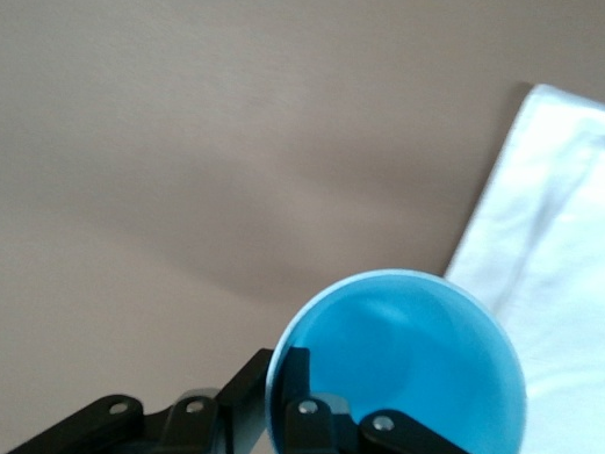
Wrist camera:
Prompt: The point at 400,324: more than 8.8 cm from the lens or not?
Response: yes

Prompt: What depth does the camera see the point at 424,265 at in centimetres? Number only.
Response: 29.5

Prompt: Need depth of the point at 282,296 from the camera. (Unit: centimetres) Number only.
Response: 30.7

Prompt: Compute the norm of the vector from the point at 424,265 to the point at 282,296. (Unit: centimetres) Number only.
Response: 9.7

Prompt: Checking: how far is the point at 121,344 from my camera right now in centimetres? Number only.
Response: 32.4

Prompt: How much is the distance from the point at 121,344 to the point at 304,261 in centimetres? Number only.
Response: 14.7

